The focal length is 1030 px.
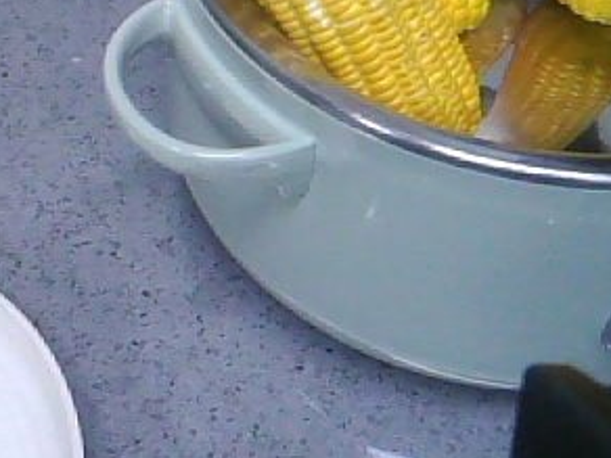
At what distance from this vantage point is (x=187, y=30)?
11.99 inches

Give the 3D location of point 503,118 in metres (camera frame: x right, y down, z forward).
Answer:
(0.074, -0.042, 0.400)

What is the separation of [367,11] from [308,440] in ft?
0.50

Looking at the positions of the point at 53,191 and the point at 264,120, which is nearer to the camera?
the point at 264,120

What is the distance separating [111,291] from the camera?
0.39 m

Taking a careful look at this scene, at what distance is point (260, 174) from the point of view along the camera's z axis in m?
0.28

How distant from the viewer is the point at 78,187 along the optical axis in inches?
16.50

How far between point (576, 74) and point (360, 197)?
0.16m

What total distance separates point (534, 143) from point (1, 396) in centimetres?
21.3

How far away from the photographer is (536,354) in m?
0.32

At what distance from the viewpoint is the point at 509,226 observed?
0.920ft

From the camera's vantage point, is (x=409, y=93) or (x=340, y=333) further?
(x=340, y=333)

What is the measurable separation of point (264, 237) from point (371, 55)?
0.07 meters

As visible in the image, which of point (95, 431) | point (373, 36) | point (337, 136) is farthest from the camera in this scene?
point (95, 431)

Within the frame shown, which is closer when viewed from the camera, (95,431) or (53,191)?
(95,431)

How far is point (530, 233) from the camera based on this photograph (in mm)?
281

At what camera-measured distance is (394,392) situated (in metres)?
0.38

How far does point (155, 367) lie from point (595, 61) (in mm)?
206

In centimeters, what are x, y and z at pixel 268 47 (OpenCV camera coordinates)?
(-1.0, -5.1, 28.9)

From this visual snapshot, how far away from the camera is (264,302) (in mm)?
395

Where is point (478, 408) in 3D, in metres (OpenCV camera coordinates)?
(0.060, 0.063, 0.374)

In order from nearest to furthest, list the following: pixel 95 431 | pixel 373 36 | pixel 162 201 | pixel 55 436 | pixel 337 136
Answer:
pixel 337 136 < pixel 373 36 < pixel 55 436 < pixel 95 431 < pixel 162 201

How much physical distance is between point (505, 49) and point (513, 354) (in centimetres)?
14.2
